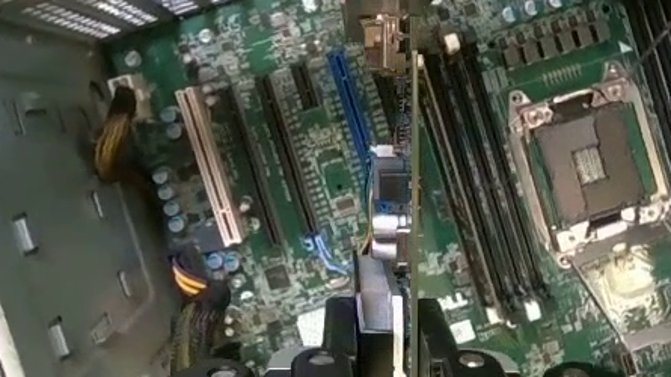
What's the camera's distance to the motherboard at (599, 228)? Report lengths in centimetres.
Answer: Maybe 32.1cm.
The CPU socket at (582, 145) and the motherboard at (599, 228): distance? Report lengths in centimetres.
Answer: Close to 4.6cm.
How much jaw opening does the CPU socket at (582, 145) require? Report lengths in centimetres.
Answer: About 7.7cm across.
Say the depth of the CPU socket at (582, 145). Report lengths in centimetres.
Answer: Close to 32.2cm.
